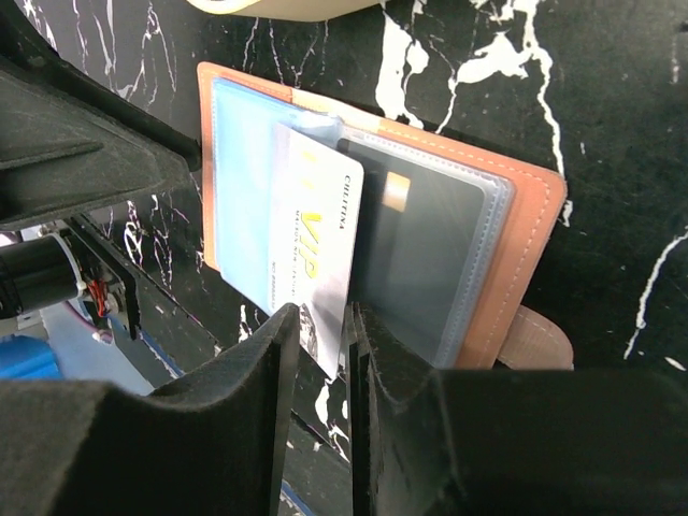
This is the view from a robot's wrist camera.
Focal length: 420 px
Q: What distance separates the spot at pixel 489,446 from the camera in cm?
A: about 3.1 cm
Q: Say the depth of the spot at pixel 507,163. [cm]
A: about 11.1 cm
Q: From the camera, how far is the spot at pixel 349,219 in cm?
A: about 13.6 cm
